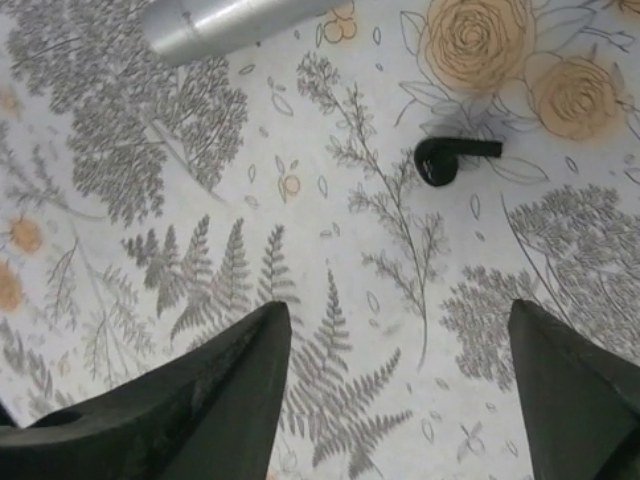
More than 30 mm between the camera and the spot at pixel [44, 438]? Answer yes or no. yes
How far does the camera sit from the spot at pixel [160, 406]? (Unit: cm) 8.3 cm
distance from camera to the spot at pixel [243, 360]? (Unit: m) 0.111 m
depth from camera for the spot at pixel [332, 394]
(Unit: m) 0.255 m
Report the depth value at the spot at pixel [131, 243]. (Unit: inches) 11.3 in
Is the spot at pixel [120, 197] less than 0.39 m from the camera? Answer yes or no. yes
